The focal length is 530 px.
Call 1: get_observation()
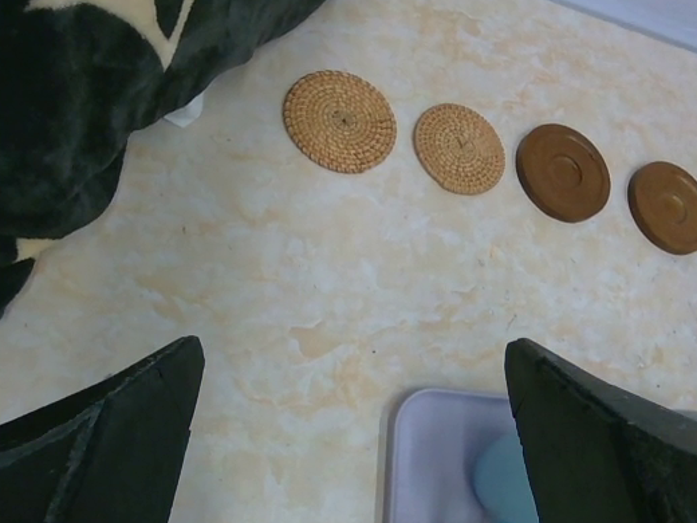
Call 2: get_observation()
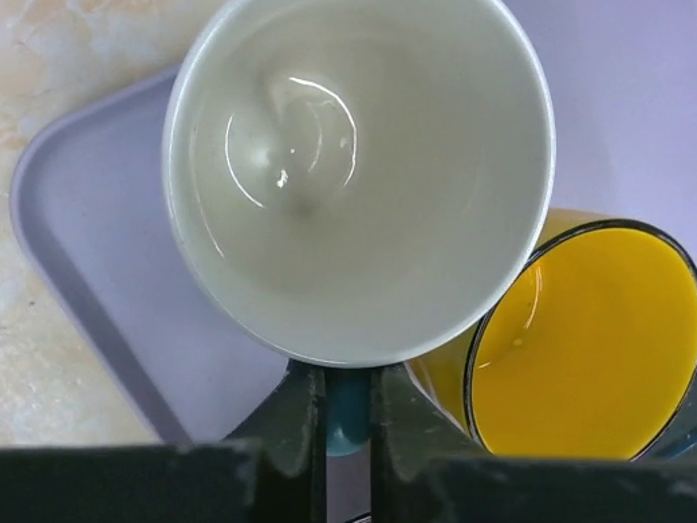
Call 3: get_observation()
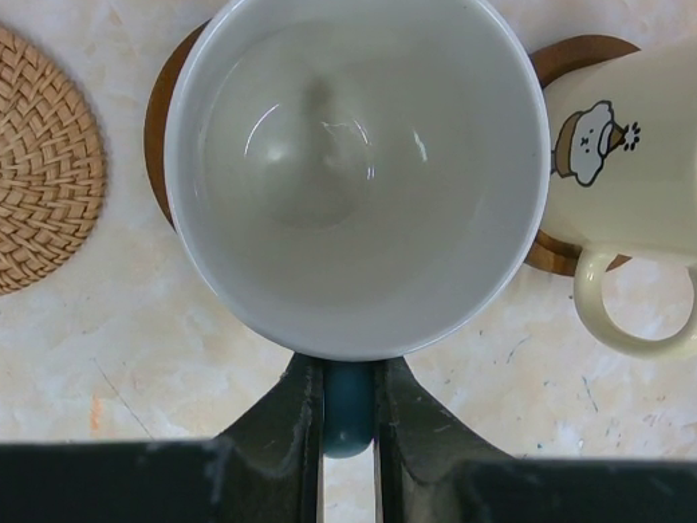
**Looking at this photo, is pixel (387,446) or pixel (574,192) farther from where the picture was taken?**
Pixel (574,192)

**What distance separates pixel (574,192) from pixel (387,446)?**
15.4 cm

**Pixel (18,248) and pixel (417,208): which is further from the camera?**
Pixel (18,248)

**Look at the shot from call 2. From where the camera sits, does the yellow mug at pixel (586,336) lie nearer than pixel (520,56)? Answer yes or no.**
No

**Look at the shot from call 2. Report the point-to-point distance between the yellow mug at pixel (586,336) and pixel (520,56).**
13.5 cm

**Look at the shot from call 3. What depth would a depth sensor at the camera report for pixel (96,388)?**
21.2 cm

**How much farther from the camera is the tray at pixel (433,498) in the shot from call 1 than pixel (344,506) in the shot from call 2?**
17.0 cm

